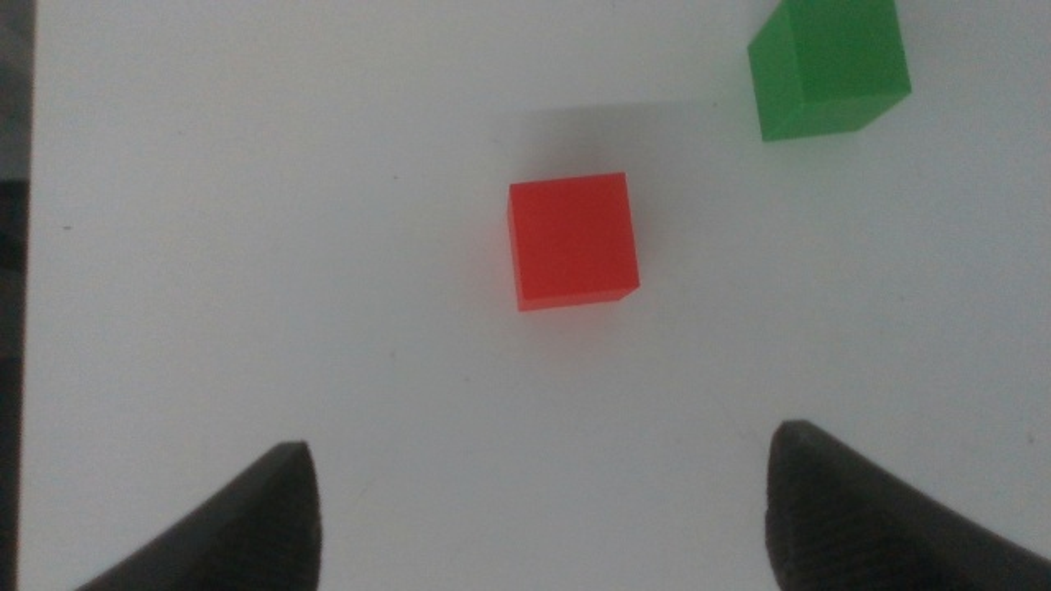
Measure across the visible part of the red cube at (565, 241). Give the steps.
True size ≈ 4.9 cm
Edges: (513, 248), (632, 234)
Size in the image = sqrt((632 - 513)^2 + (248 - 234)^2) = 120 px
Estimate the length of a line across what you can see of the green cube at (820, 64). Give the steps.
True size ≈ 6.9 cm
Edges: (751, 74), (905, 54)
Size in the image = sqrt((905 - 751)^2 + (74 - 54)^2) = 155 px
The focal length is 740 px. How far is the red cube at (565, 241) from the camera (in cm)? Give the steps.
Distance from the camera = focal length * true size / size in the image = 740 * 4.9 / 120 = 30.2 cm
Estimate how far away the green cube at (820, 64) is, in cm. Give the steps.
Distance from the camera = focal length * true size / size in the image = 740 * 6.9 / 155 = 32.9 cm
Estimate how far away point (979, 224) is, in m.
0.369
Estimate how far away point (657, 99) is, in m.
0.373
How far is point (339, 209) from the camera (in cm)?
35.9
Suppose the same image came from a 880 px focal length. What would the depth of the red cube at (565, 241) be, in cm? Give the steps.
Distance from the camera = focal length * true size / size in the image = 880 * 4.9 / 120 = 35.9 cm
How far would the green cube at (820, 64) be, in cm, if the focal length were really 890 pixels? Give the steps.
Distance from the camera = focal length * true size / size in the image = 890 * 6.9 / 155 = 39.6 cm
